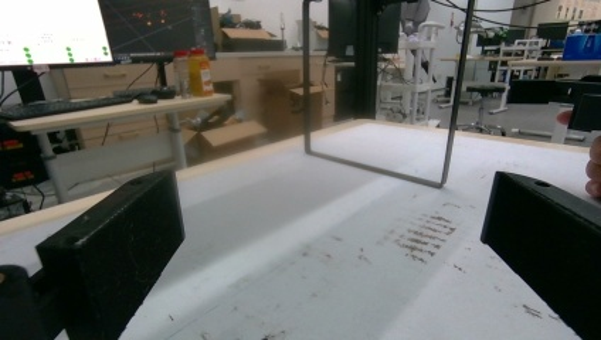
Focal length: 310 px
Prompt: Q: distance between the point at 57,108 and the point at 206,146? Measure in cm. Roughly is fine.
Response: 110 cm

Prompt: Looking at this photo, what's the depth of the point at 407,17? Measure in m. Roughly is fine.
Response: 2.49 m

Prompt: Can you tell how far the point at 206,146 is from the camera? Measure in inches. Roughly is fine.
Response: 86 in

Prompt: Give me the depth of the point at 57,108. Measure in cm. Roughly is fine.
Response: 110 cm

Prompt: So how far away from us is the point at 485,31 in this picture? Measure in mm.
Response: 3913 mm

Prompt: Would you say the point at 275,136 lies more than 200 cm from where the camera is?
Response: Yes

